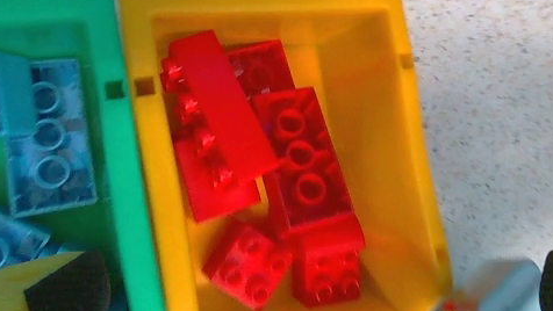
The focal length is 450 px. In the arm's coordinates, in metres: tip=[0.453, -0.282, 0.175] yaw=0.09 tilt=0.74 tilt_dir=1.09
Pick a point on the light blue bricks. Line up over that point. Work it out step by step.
Light blue bricks: pixel (40, 140)
Spot straight below the gripper: (206, 219)
Error right in the image ≈ -0.068 m
Error up in the image ≈ 0.034 m
Image right, in the arm's axes = (cos(yaw), sin(yaw)) = (cos(0.09), sin(0.09)) = (0.996, 0.090)
Image up, in the arm's axes = (-sin(yaw), cos(yaw)) = (-0.090, 0.996)
Move = error right × image right + error up × image up = -0.068 × (0.996, 0.090) + 0.034 × (-0.090, 0.996) = (-0.071, 0.028) m
Goal = tip + move = (0.453, -0.282) + (-0.071, 0.028) = (0.382, -0.254) m
Distance to move = √((-0.071)² + 0.028²) = 0.076 m
Lined up before moving (within 0.02 m)? 0.076 ≥ 0.02, so no
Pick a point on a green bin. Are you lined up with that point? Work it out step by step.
Green bin: pixel (127, 183)
Spot straight below the gripper: (206, 219)
Error right in the image ≈ -0.036 m
Error up in the image ≈ 0.017 m
Image right, in the arm's axes = (cos(yaw), sin(yaw)) = (cos(0.09), sin(0.09)) = (0.996, 0.090)
Image up, in the arm's axes = (-sin(yaw), cos(yaw)) = (-0.090, 0.996)
Move = error right × image right + error up × image up = -0.036 × (0.996, 0.090) + 0.017 × (-0.090, 0.996) = (-0.037, 0.014) m
Goal = tip + move = (0.453, -0.282) + (-0.037, 0.014) = (0.416, -0.268) m
Distance to move = √((-0.037)² + 0.014²) = 0.040 m
Lined up (within 0.02 m)? 0.040 ≥ 0.02, so no
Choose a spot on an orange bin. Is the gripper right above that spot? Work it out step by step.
Orange bin: pixel (414, 158)
Spot straight below the gripper: (206, 219)
Error right in the image ≈ 0.082 m
Error up in the image ≈ 0.028 m
Image right, in the arm's axes = (cos(yaw), sin(yaw)) = (cos(0.09), sin(0.09)) = (0.996, 0.090)
Image up, in the arm's axes = (-sin(yaw), cos(yaw)) = (-0.090, 0.996)
Move = error right × image right + error up × image up = 0.082 × (0.996, 0.090) + 0.028 × (-0.090, 0.996) = (0.079, 0.035) m
Goal = tip + move = (0.453, -0.282) + (0.079, 0.035) = (0.532, -0.247) m
Distance to move = √(0.079² + 0.035²) = 0.086 m
Lined up (within 0.02 m)? 0.086 ≥ 0.02, so no
